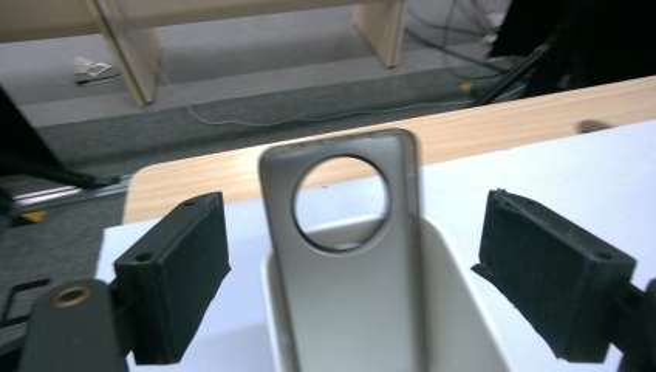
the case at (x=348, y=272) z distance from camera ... 181 mm
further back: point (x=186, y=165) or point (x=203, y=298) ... Point (x=186, y=165)
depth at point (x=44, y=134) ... 1406 mm
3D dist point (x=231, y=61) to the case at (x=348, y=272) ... 1824 mm
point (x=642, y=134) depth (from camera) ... 376 mm
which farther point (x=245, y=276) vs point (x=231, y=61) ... Point (x=231, y=61)
